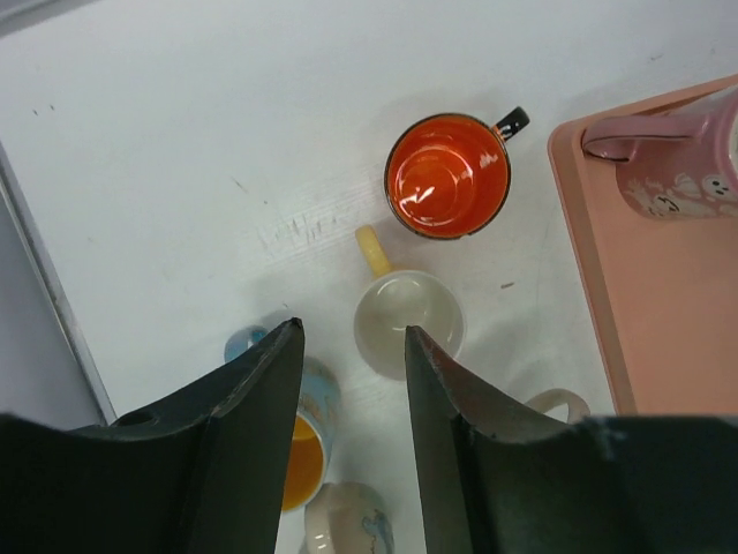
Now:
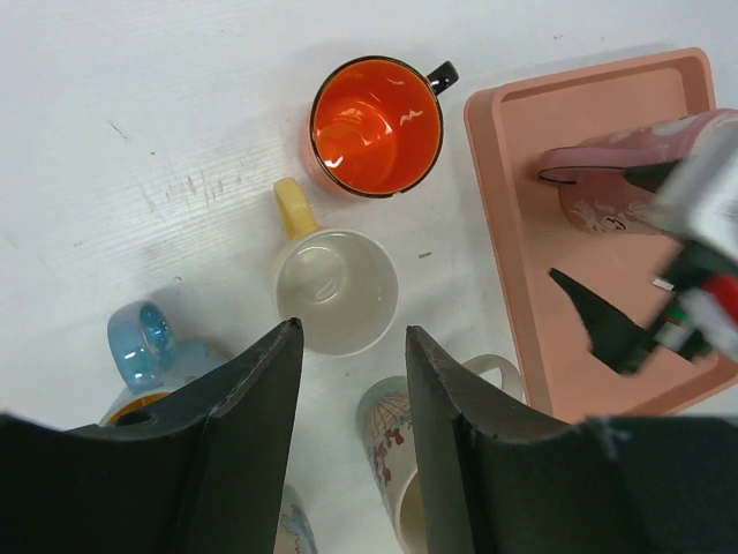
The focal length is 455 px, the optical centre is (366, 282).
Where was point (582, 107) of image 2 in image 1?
hidden
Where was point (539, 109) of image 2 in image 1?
hidden
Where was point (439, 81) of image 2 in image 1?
[511, 126]
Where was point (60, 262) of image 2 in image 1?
[198, 291]
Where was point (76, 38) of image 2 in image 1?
[211, 117]
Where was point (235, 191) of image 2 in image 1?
[331, 230]
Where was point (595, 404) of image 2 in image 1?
hidden
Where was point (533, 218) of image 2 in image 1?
[624, 248]
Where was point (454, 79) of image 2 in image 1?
[525, 122]
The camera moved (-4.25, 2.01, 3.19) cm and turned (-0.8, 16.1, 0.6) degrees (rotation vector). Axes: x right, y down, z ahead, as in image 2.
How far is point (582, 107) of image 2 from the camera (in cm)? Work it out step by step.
In image 1: hidden, so can't triangulate
Depth: about 40.1 cm
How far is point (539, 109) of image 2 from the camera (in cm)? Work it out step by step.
In image 1: hidden, so can't triangulate
Depth: about 39.0 cm
